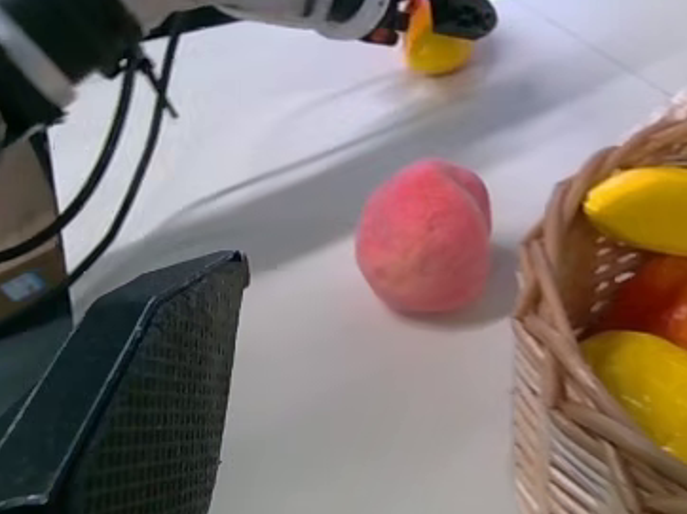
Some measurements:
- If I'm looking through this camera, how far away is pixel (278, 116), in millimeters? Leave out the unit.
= 528
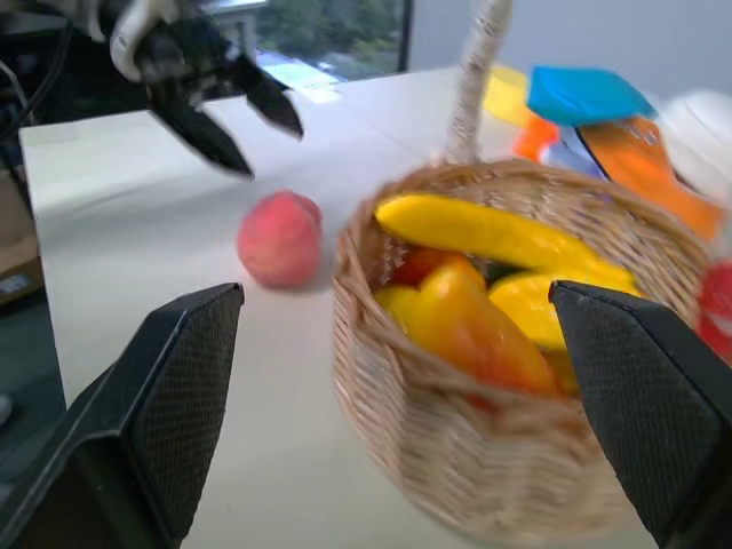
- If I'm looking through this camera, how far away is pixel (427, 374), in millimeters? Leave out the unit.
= 168
